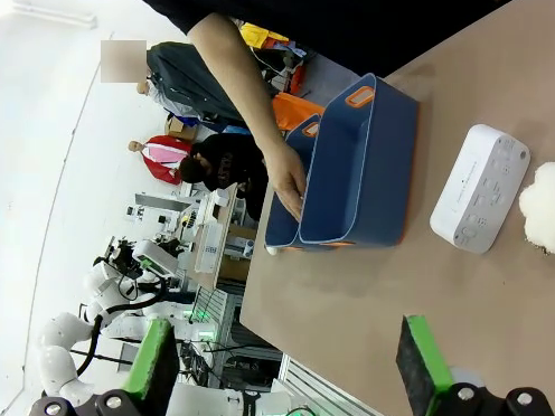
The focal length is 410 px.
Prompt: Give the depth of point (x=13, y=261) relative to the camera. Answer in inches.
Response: 171.0 inches from the camera.

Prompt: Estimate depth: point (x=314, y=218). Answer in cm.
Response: Roughly 74.3 centimetres.

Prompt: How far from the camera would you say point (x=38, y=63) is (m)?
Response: It's 4.536 metres away.

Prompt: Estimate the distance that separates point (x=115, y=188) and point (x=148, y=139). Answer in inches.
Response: That's roughly 32.1 inches.

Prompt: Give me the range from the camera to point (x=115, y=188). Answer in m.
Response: Close to 5.095 metres.

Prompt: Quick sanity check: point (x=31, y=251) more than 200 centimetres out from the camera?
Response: yep

